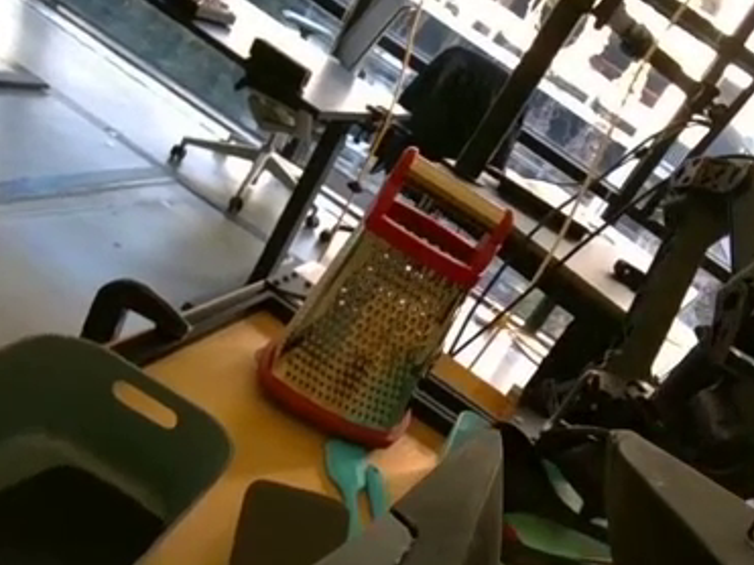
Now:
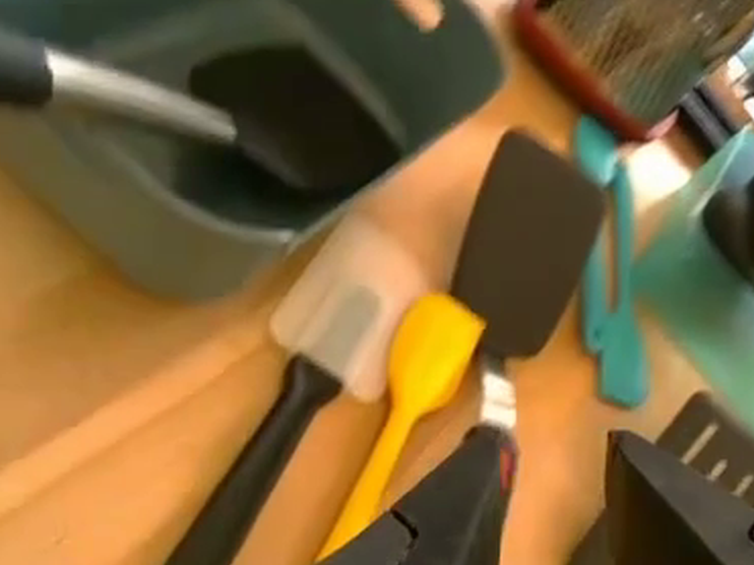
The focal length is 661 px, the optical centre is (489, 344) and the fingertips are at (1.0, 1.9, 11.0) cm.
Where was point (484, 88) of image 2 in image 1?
[220, 461]
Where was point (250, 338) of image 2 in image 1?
out of view
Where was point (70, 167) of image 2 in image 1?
out of view
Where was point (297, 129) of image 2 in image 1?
[63, 538]
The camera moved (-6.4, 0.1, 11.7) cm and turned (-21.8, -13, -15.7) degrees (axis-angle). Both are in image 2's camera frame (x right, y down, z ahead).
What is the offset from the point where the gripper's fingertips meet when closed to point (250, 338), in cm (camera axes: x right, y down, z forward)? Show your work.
Match in image 1: out of view, so can't triangulate
Depth by eye ≈ 27.4 cm
Right of the camera = (x - centre x) × depth / focal length = (250 - 489) × 27.4 / 661 = -9.9 cm
Down from the camera = (y - centre y) × depth / focal length = (338 - 344) × 27.4 / 661 = -0.2 cm
From the fingertips = (right, down, depth) - fingertips = (-9.9, -0.2, 27.4) - (1.0, 1.9, 11.0) = (-10.9, -2.1, 16.4) cm
If I closed now, would that point be between the fingertips? no
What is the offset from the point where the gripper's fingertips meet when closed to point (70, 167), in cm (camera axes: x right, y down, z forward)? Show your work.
Match in image 1: out of view, so can't triangulate
Depth by eye ≈ 21.1 cm
Right of the camera ≈ -13.6 cm
Down from the camera ≈ -5.7 cm
From the fingertips = (right, down, depth) - fingertips = (-13.6, -5.7, 21.1) - (1.0, 1.9, 11.0) = (-14.6, -7.6, 10.1) cm
If I closed now, would that point be between the fingertips? no
